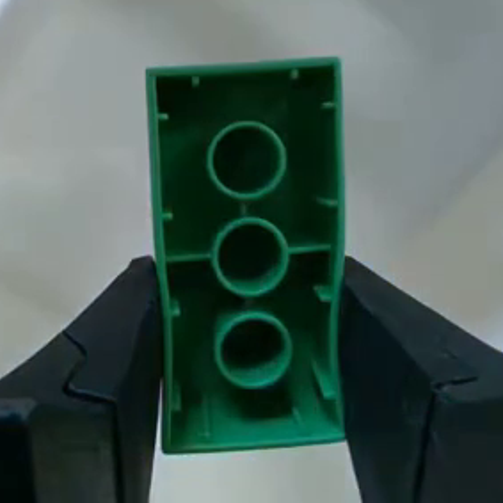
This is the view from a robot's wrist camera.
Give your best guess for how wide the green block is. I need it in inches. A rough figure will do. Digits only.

1

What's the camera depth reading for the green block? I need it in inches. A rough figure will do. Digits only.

4

